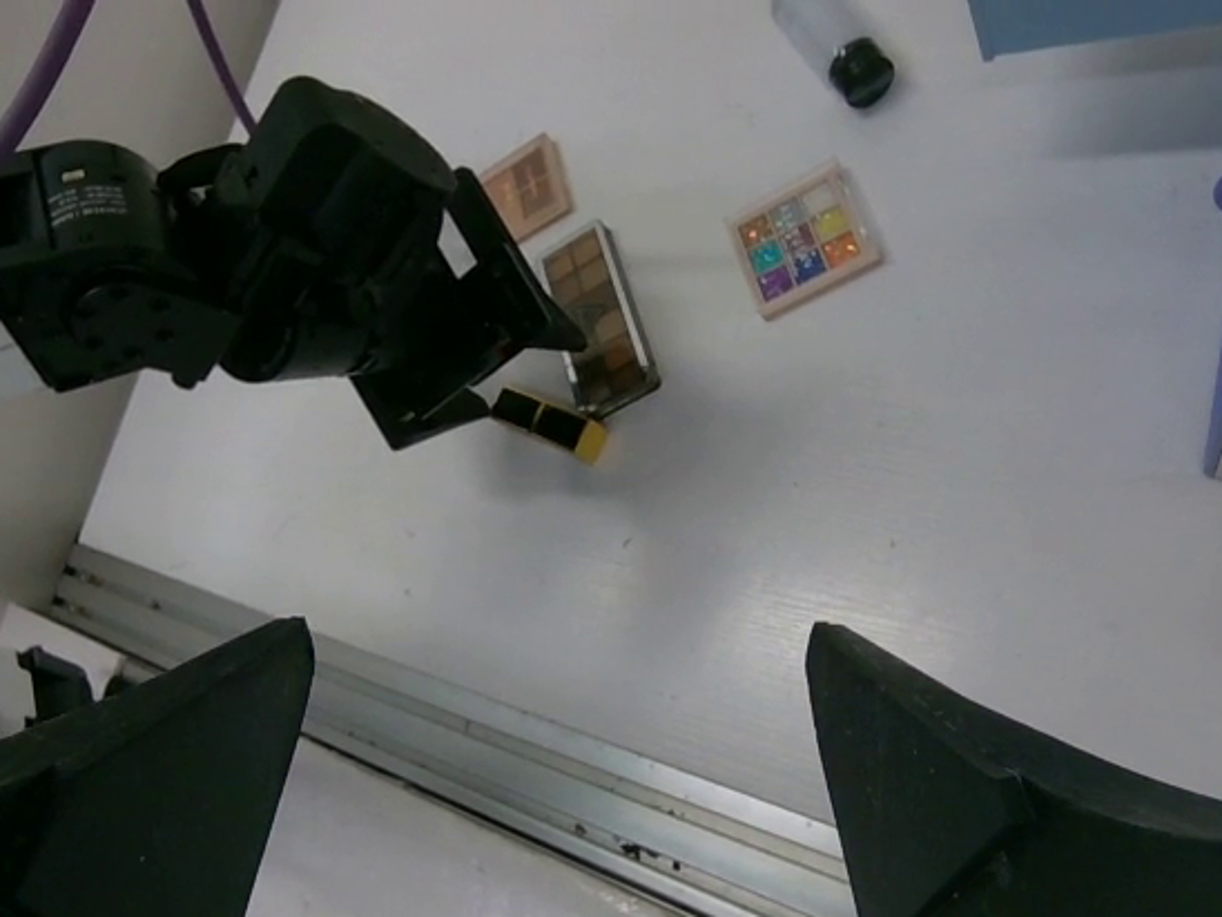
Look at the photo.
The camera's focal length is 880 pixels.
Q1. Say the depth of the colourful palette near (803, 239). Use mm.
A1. Approximately 489 mm

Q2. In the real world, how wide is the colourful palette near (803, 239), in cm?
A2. Approximately 6.8 cm

